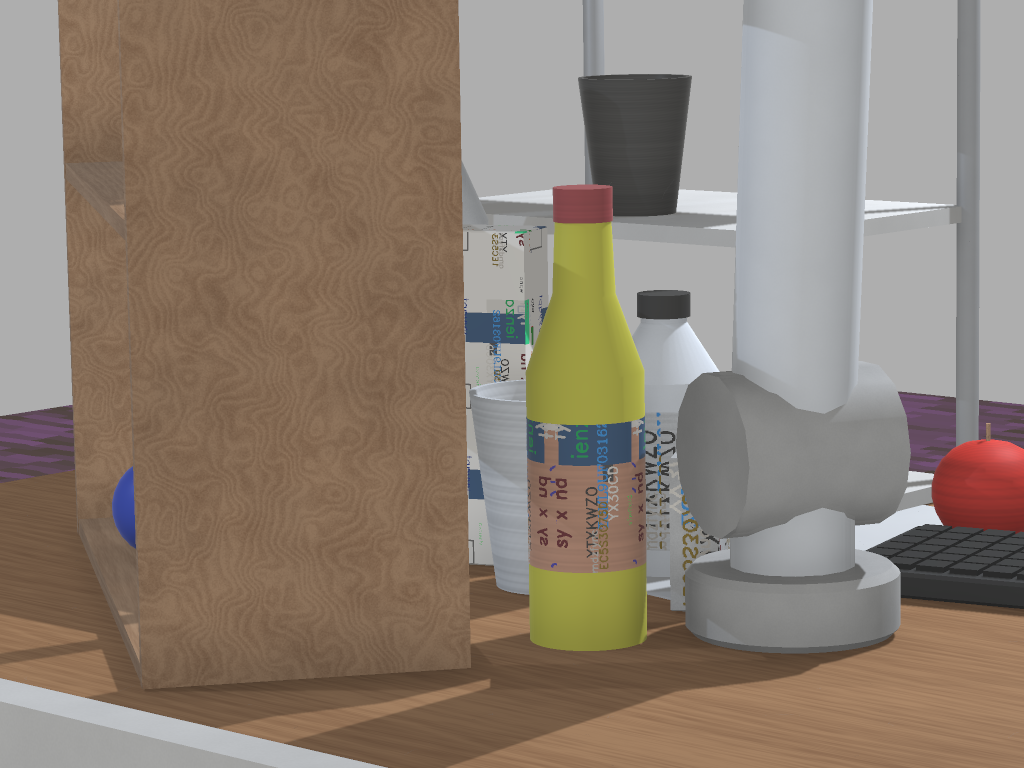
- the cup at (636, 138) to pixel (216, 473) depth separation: 41 centimeters
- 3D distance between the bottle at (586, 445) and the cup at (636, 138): 39 centimeters
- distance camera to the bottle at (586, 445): 158 centimeters
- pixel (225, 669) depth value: 154 centimeters
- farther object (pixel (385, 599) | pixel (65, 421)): pixel (65, 421)
